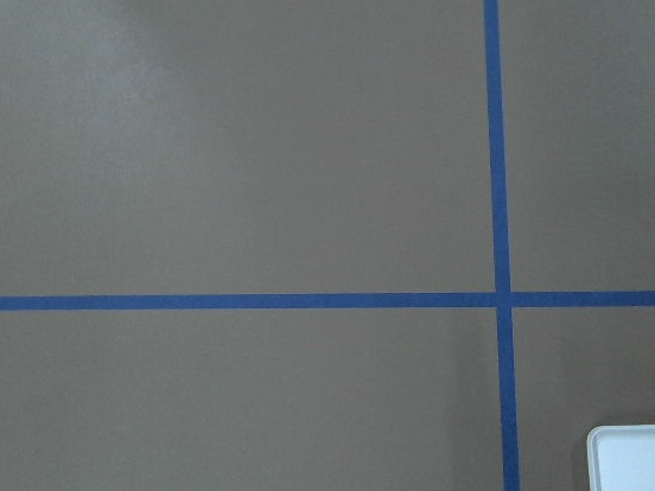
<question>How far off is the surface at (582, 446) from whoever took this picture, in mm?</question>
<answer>I'd say 352 mm.</answer>
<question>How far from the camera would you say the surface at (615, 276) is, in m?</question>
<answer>Approximately 0.365 m.</answer>
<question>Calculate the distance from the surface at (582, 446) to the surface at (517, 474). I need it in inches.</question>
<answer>Roughly 1.8 in.</answer>
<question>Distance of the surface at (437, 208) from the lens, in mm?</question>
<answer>About 382 mm.</answer>
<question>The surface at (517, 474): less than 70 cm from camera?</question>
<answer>Yep.</answer>
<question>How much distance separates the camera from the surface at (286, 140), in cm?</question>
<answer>It's roughly 40.0 cm from the lens.</answer>
